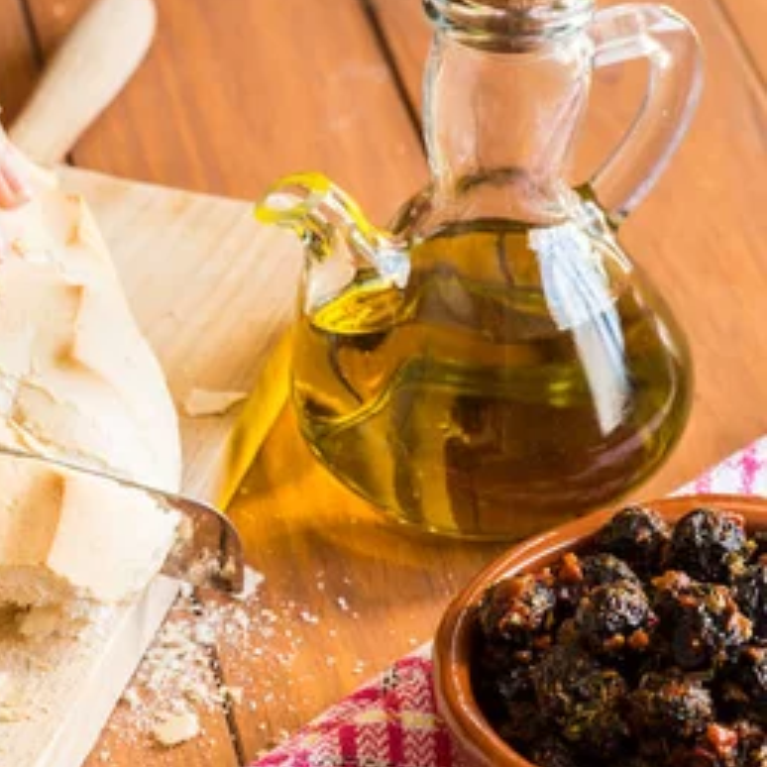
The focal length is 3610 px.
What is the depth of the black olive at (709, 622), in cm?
78.3
